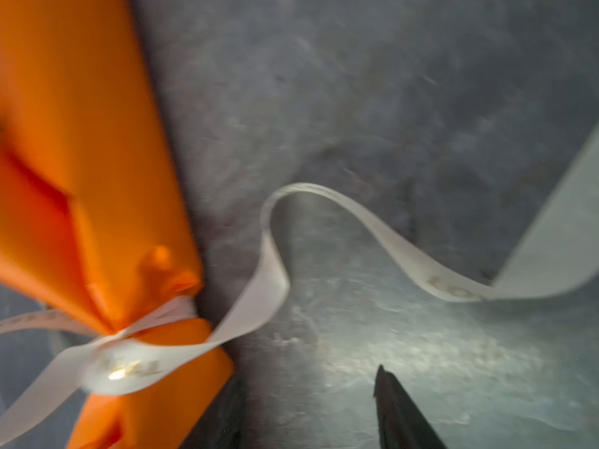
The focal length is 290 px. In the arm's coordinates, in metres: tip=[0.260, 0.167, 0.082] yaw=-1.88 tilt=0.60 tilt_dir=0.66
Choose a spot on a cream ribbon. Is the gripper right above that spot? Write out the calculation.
Cream ribbon: at (575, 254)
Where the gripper would land: (371, 307)
Gap right in the picture ≈ 0.080 m
Gap up in the picture ≈ 0.036 m
Picture right, in the arm's axes = (cos(yaw), sin(yaw)) = (cos(-1.88), sin(-1.88)) = (-0.304, -0.953)
Picture up, in the arm's axes = (-sin(yaw), cos(yaw)) = (0.953, -0.304)
Move = gap right · picture right + gap up · picture up = 0.080 · (-0.304, -0.953) + 0.036 · (0.953, -0.304) = (0.010, -0.087) m
New position = tip + move = (0.260, 0.167) + (0.010, -0.087) = (0.270, 0.080) m
Distance to move = √(0.010² + (-0.087)²) = 0.088 m
Lined up (within 0.02 m)? 0.088 ≥ 0.02, so no
